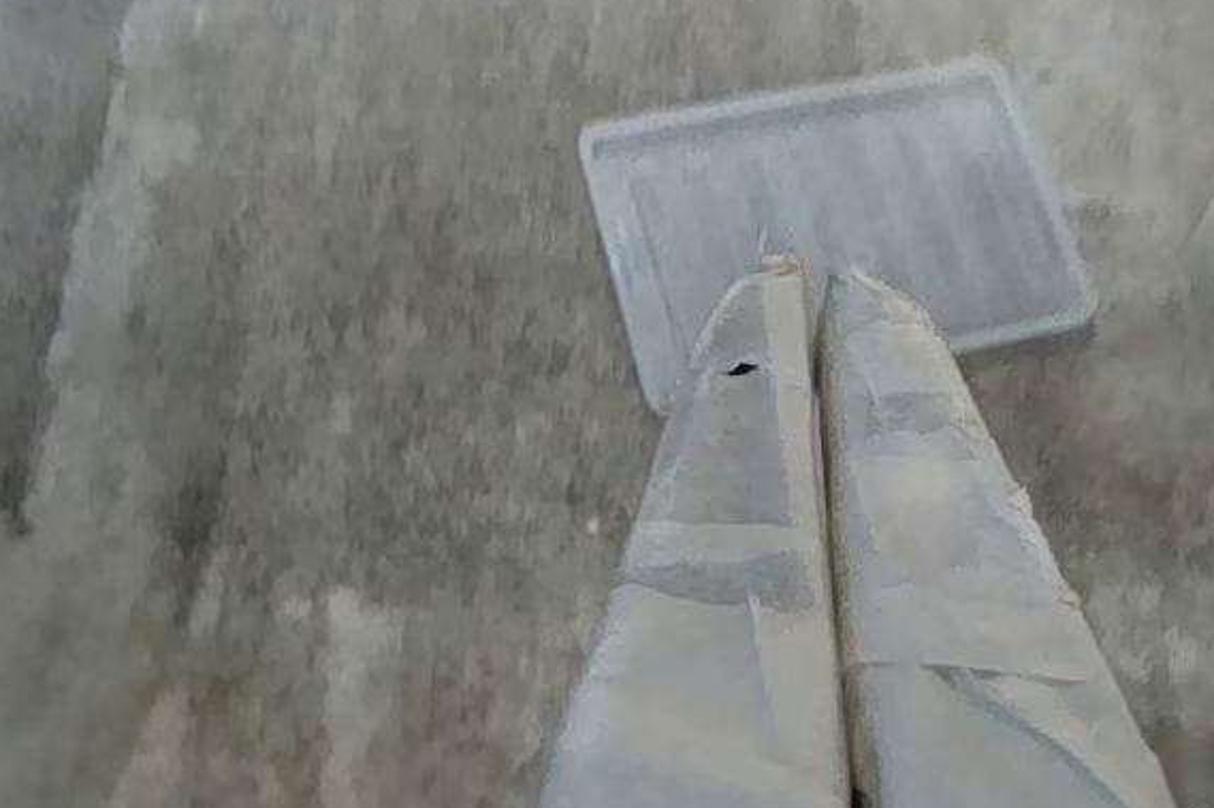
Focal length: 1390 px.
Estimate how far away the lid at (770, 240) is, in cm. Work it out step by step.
Actual size: about 27.7 cm
Edge pixels: (608, 270), (1058, 188)
Size in pixels = sqrt((1058 - 608)^2 + (270 - 188)^2) = 457 px
Depth = focal length * actual size / size in pixels = 1390 * 27.7 / 457 = 84.3 cm
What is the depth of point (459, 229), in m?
0.795
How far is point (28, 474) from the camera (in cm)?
72.1
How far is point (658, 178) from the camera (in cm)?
81.4
